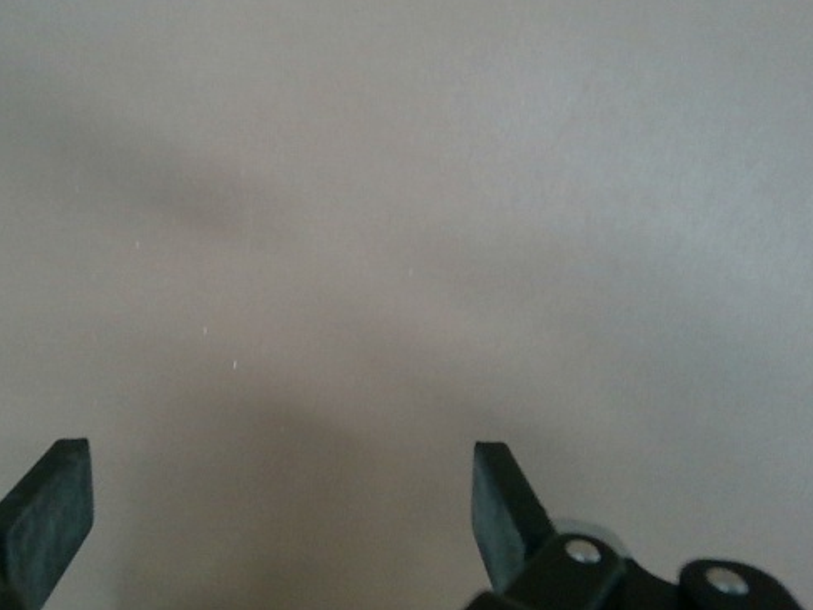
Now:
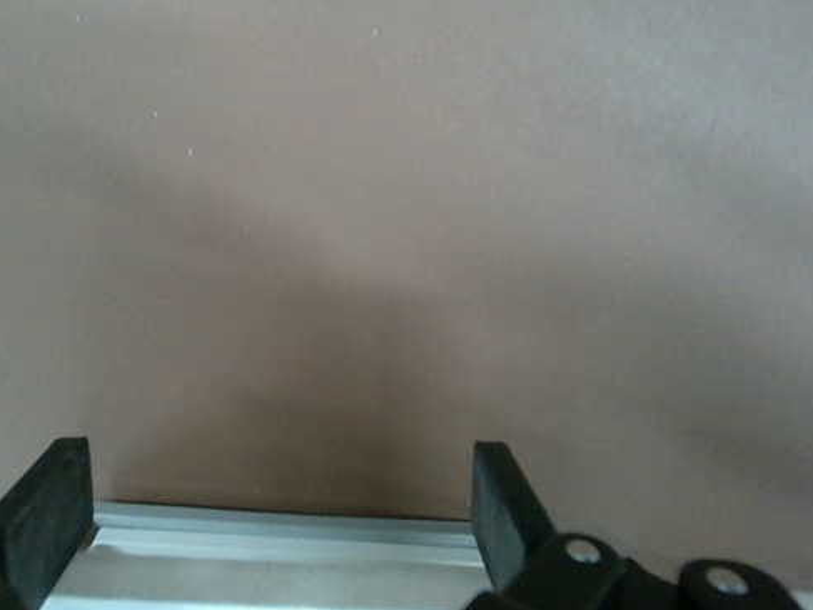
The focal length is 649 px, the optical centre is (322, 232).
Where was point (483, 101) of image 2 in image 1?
[504, 333]
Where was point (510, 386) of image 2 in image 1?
hidden
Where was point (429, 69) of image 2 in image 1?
[458, 305]
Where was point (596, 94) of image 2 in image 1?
[605, 332]
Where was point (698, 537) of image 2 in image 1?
out of view
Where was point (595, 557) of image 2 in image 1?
on the gripper
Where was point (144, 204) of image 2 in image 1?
[189, 406]
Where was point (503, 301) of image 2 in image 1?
hidden
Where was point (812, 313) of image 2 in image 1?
[786, 520]
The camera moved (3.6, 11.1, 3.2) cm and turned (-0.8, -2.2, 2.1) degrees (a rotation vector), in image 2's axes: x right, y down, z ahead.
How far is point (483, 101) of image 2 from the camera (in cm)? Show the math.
Same point in image 1: (504, 333)
Lens distortion: small
Corrected for the turn = (504, 333) rotated by (0.8, 2.2, -2.1) degrees = (534, 318)
Parallax in y = 318 - 101 = 217 px
Pixels from centre = 318 - 232 = 86 px
Depth = (focal length * move down - pixels from centre * move ahead) / parallax = (649 * 11.1 - 86 * 3.2) / 217 = (7203.9 - 275.2) / 217 = 6928.7 / 217 = 31.9 cm
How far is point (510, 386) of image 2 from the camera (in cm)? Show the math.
Same point in image 1: hidden, so can't triangulate
Depth ≈ 35.8 cm
